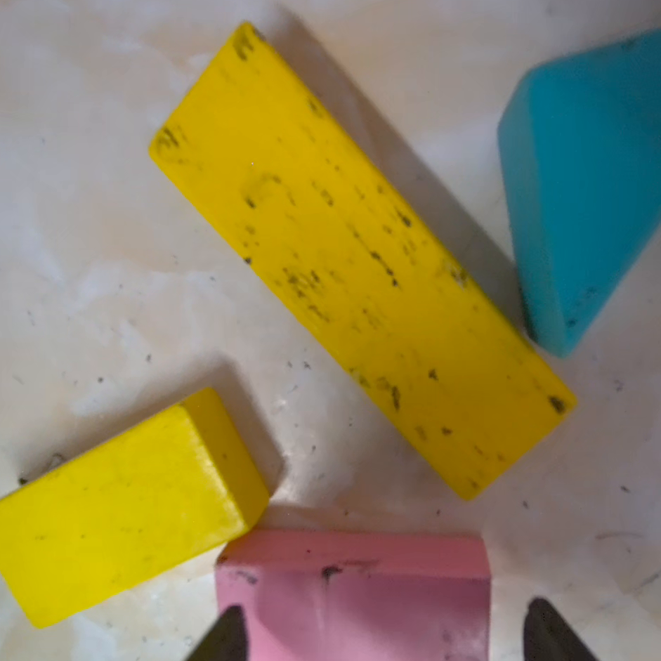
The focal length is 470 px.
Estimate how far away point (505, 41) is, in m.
0.10
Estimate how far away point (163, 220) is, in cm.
10.5
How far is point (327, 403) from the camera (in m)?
0.11
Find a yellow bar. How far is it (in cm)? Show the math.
Location: (252, 150)
Edges: (196, 84), (519, 456)
Size in pixels = √((519 - 196)² + (456 - 84)²) = 493 px
Actual size ≈ 9.0 cm
Distance from the camera = focal length · actual size / size in pixels = 470 · 9.0 / 493 = 8.6 cm
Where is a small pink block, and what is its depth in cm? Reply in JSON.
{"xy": [364, 610], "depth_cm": 10.0}
